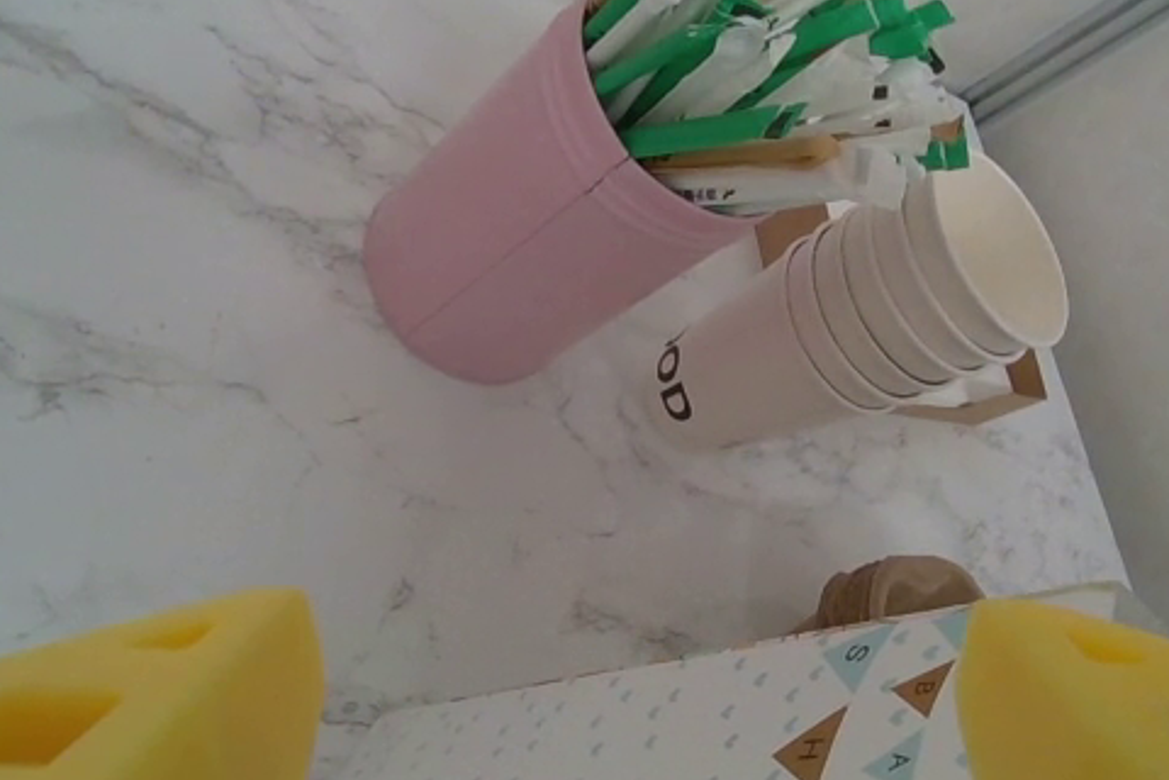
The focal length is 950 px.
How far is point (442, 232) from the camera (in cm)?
36.8
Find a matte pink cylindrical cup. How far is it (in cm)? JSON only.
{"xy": [529, 230], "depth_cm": 33.6}
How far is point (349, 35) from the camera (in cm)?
45.1
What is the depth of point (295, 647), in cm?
8.9
